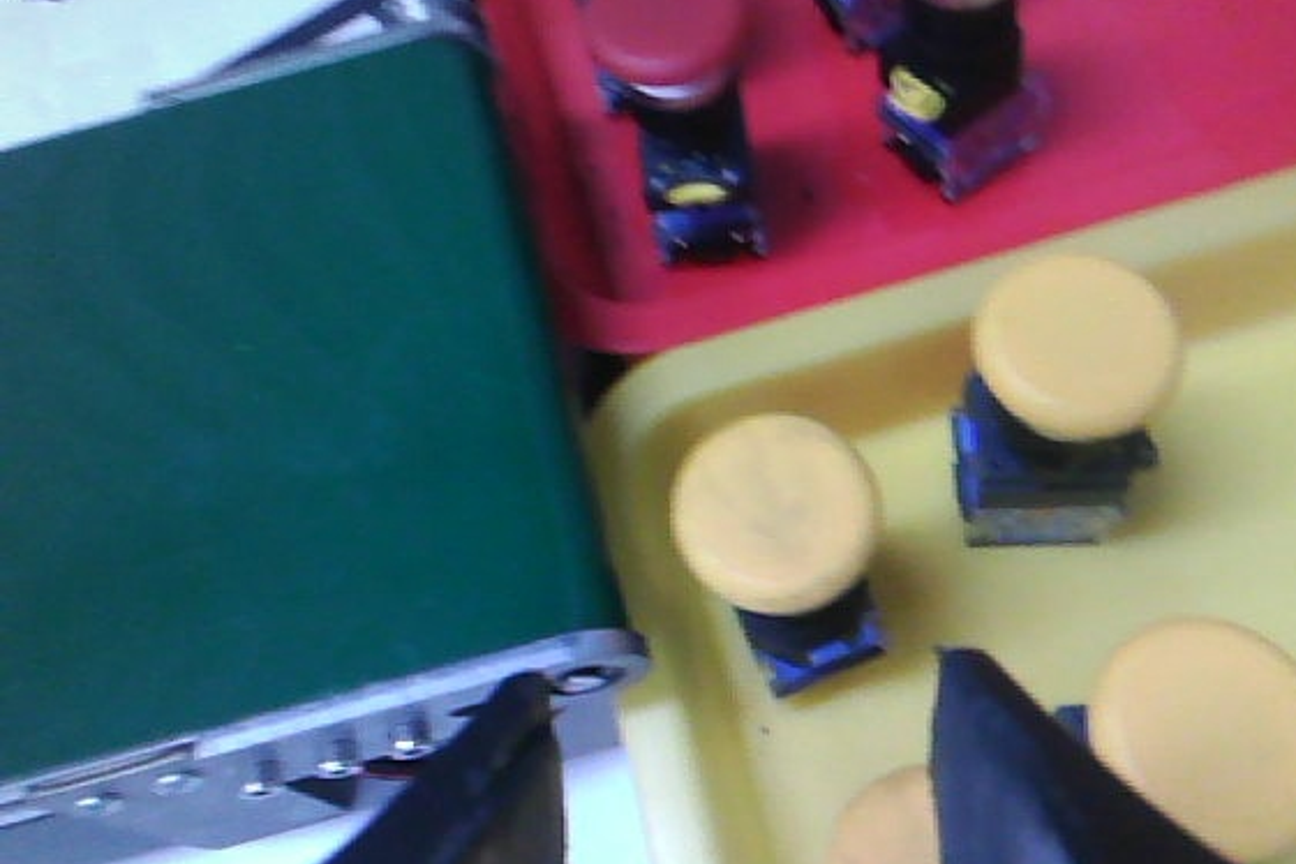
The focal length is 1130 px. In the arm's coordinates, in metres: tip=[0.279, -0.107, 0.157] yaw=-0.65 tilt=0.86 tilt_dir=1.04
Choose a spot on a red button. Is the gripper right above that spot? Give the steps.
Red button: pixel (664, 12)
Where the gripper would land: (824, 855)
Gap right in the picture ~ -0.023 m
Gap up in the picture ~ 0.184 m
Picture right, in the arm's axes = (cos(yaw), sin(yaw)) = (cos(-0.65), sin(-0.65)) = (0.796, -0.605)
Picture up, in the arm's axes = (-sin(yaw), cos(yaw)) = (0.605, 0.796)
Move = gap right * picture right + gap up * picture up = -0.023 * (0.796, -0.605) + 0.184 * (0.605, 0.796) = (0.093, 0.160) m
Target = tip + move = (0.279, -0.107) + (0.093, 0.160) = (0.372, 0.053) m
Distance to move = sqrt(0.093**2 + 0.160**2) = 0.185 m
Lined up (within 0.02 m)? 0.185 >= 0.02, so no
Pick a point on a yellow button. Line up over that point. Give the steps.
Yellow button: pixel (1075, 338)
Where the gripper would land: (824, 855)
Gap right in the picture ~ 0.054 m
Gap up in the picture ~ 0.090 m
Picture right, in the arm's axes = (cos(yaw), sin(yaw)) = (cos(-0.65), sin(-0.65)) = (0.796, -0.605)
Picture up, in the arm's axes = (-sin(yaw), cos(yaw)) = (0.605, 0.796)
Move = gap right * picture right + gap up * picture up = 0.054 * (0.796, -0.605) + 0.090 * (0.605, 0.796) = (0.097, 0.039) m
Target = tip + move = (0.279, -0.107) + (0.097, 0.039) = (0.376, -0.068) m
Distance to move = sqrt(0.097**2 + 0.039**2) = 0.105 m
Lined up before the move (within 0.02 m)? 0.105 >= 0.02, so no
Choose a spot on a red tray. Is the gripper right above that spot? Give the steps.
Red tray: pixel (1213, 49)
Where the gripper would land: (824, 855)
Gap right in the picture ~ 0.127 m
Gap up in the picture ~ 0.235 m
Picture right, in the arm's axes = (cos(yaw), sin(yaw)) = (cos(-0.65), sin(-0.65)) = (0.796, -0.605)
Picture up, in the arm's axes = (-sin(yaw), cos(yaw)) = (0.605, 0.796)
Move = gap right * picture right + gap up * picture up = 0.127 * (0.796, -0.605) + 0.235 * (0.605, 0.796) = (0.243, 0.110) m
Target = tip + move = (0.279, -0.107) + (0.243, 0.110) = (0.522, 0.003) m
Distance to move = sqrt(0.243**2 + 0.110**2) = 0.267 m
Lined up (within 0.02 m)? 0.267 >= 0.02, so no
